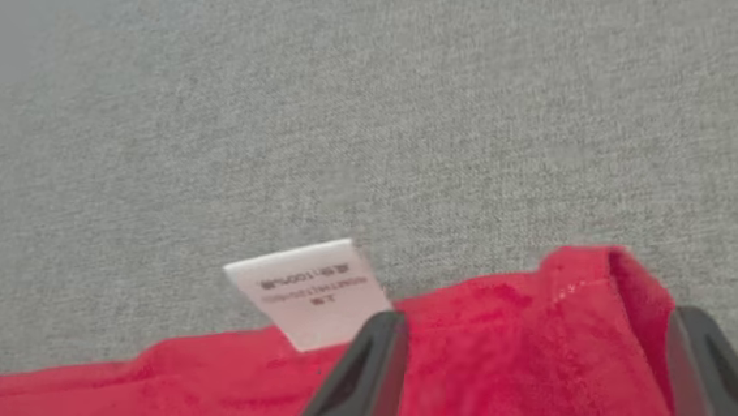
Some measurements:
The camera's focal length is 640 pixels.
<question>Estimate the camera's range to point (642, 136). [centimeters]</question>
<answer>14.3 cm</answer>
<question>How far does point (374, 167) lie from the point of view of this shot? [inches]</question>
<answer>7.1 in</answer>
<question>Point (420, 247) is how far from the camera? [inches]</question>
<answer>6.3 in</answer>
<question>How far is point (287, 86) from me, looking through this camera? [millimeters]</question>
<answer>216 mm</answer>
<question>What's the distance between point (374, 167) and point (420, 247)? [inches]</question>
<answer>1.2 in</answer>
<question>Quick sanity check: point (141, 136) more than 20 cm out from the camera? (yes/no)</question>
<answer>yes</answer>
